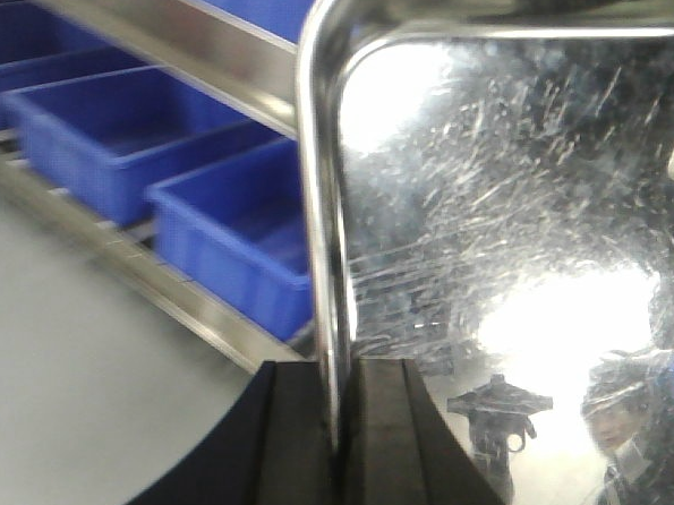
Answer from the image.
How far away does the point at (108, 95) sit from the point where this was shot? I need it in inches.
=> 54.5 in
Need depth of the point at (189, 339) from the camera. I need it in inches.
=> 52.4 in
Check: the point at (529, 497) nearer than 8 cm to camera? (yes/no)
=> no
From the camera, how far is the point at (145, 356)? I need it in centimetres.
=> 103.9 cm
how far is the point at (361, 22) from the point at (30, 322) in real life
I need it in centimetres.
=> 128.8 cm
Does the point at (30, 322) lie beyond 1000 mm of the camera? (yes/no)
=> yes
